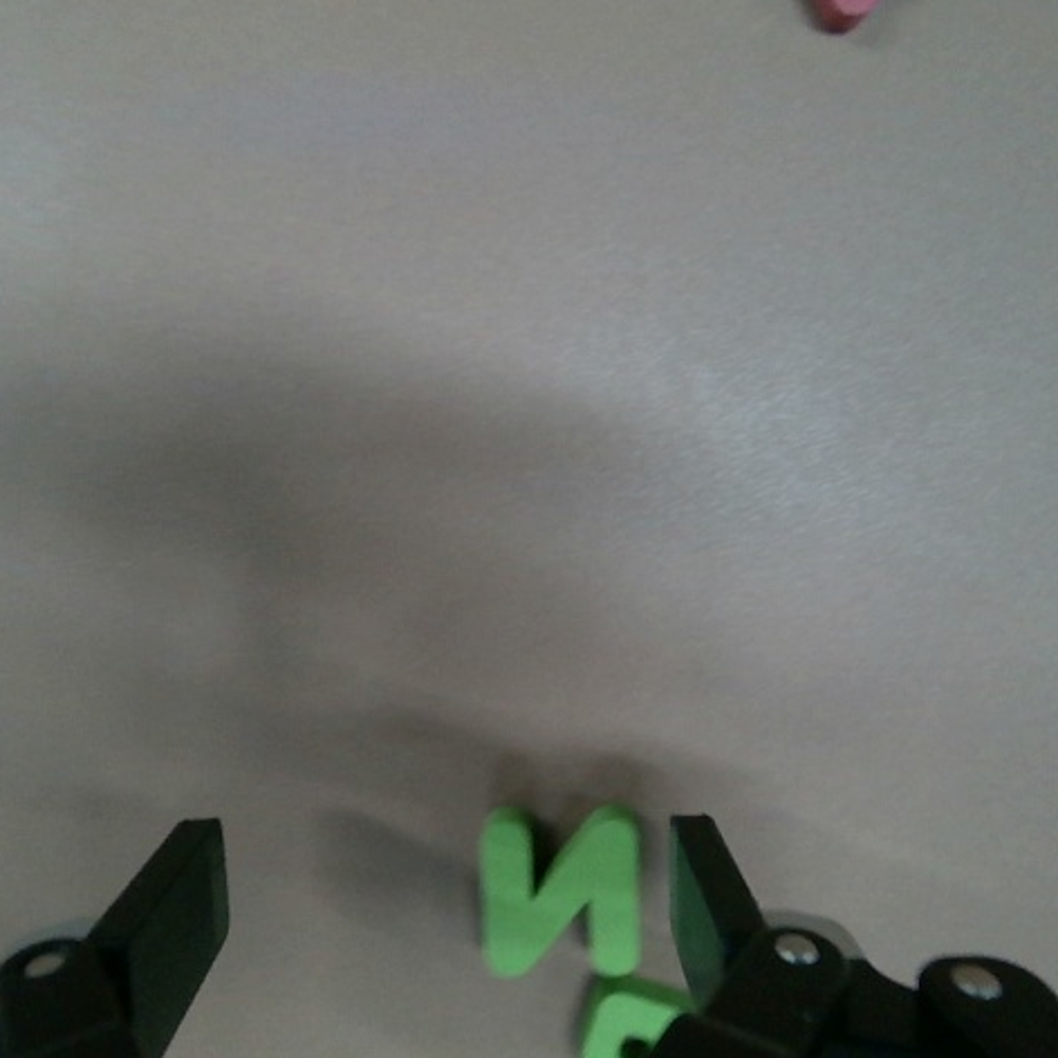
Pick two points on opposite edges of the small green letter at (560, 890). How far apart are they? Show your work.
Real size ≈ 3.0 cm
Edge pixels: (480, 892), (637, 889)
Size in the image = sqrt((637 - 480)^2 + (892 - 889)^2) = 157 px
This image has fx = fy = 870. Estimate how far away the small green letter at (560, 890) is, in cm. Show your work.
Distance from the camera = focal length * real size / size in the image = 870 * 3.0 / 157 = 16.6 cm
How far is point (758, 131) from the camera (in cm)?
15.6
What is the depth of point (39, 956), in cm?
10.6
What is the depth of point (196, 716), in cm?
16.9
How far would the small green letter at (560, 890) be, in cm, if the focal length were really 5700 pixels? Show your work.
Distance from the camera = focal length * real size / size in the image = 5700 * 3.0 / 157 = 108.9 cm
